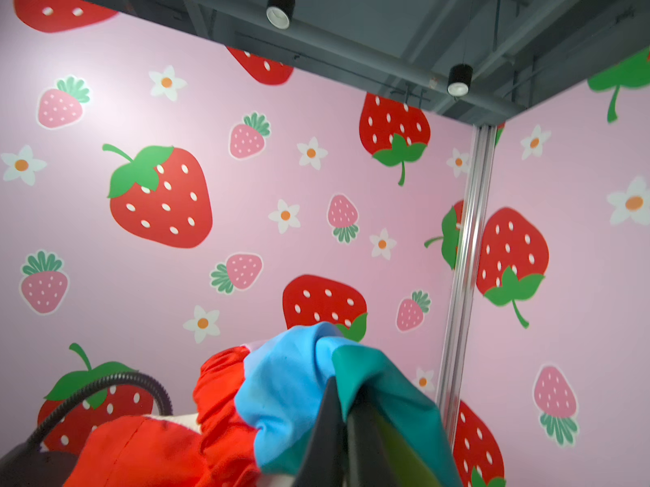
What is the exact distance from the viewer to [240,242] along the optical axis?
54.3 cm

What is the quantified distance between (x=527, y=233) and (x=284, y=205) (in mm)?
464

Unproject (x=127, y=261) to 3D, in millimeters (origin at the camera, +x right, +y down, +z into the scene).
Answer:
(-347, 30, 516)

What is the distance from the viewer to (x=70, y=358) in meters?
0.501

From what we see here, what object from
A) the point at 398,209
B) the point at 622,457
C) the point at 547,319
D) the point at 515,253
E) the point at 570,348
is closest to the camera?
the point at 622,457

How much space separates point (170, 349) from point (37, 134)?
1.343 ft

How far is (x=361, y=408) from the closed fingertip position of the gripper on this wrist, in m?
0.021

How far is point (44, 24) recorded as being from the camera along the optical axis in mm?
502

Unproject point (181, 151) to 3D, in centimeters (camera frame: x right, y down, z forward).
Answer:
(-26.5, -16.3, 53.1)

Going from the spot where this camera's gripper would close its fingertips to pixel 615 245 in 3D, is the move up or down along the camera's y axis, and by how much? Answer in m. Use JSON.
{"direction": "up", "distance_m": 0.046}

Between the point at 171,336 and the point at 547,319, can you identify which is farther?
the point at 171,336

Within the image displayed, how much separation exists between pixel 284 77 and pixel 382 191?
11.73 inches

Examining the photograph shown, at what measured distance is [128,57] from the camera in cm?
52.0

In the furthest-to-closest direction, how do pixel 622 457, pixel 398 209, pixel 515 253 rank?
pixel 398 209
pixel 515 253
pixel 622 457

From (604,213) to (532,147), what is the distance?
192mm

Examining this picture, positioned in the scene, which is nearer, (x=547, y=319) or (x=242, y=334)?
(x=547, y=319)

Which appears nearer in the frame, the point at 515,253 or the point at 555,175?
the point at 555,175

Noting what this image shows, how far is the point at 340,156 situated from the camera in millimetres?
574

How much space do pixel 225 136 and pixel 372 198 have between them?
1.030 feet

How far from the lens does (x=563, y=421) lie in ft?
1.210

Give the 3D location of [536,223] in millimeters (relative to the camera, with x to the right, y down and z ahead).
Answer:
(381, -35, 462)

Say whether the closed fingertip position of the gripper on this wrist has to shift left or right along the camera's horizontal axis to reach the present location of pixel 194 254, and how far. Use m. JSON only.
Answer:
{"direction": "left", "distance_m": 0.247}

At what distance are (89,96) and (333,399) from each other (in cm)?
66.1

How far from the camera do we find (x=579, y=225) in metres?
0.388

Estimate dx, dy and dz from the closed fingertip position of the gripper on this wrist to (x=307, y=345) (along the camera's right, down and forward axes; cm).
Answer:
(-1.3, -1.2, 1.0)

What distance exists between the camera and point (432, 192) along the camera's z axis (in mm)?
605

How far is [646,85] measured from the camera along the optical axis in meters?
0.333
